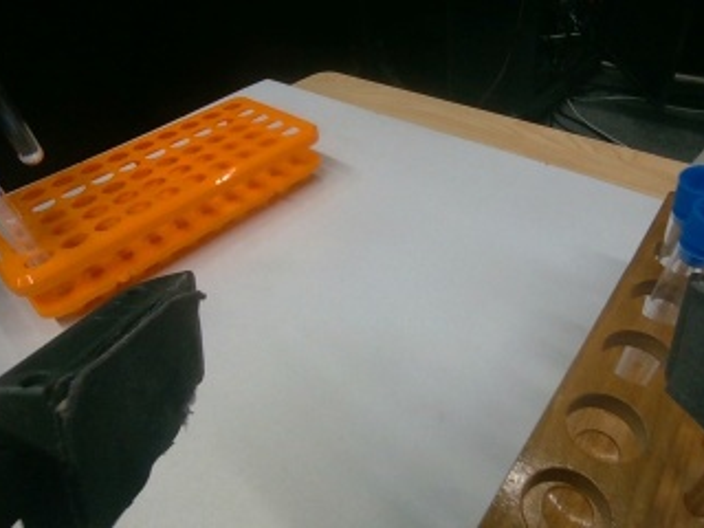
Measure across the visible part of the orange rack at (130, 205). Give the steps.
True span ≈ 23.9 cm
Edges: (0, 276), (307, 122)
Span in pixels = √((307 - 0)² + (276 - 122)²) = 343 px
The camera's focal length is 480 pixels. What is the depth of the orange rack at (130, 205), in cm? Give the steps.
Distance = focal length × true span / span in pixels = 480 × 23.9 / 343 = 33.4 cm
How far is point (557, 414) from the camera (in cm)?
14.6
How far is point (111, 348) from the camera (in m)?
0.063
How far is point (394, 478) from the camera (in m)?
0.223
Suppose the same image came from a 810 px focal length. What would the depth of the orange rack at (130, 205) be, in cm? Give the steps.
Distance = focal length × true span / span in pixels = 810 × 23.9 / 343 = 56.4 cm
